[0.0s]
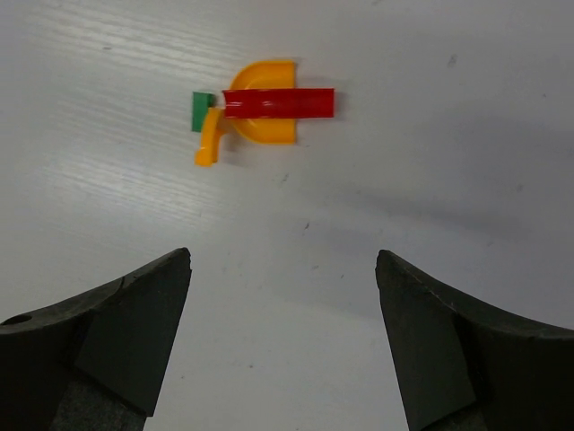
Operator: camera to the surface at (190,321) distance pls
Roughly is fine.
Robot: Close to 10 inches.
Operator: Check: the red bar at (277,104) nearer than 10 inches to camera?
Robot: Yes.
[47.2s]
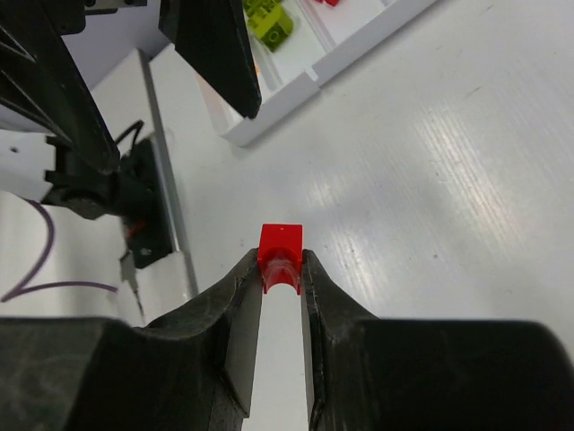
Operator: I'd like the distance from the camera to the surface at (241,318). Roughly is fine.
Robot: That's 3 inches.
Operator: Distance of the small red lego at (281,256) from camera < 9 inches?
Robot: Yes.
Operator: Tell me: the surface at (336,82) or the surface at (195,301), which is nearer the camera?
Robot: The closer one is the surface at (195,301).
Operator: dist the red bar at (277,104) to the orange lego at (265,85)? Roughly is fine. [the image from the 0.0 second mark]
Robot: 1 inch or so.
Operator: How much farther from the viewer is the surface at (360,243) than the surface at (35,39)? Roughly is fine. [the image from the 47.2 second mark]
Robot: 10 inches more distance.
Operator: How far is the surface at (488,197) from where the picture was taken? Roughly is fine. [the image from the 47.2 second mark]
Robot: Somewhere near 12 inches.
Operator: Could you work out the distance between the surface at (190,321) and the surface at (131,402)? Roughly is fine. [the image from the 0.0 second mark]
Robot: Estimated: 7 inches.
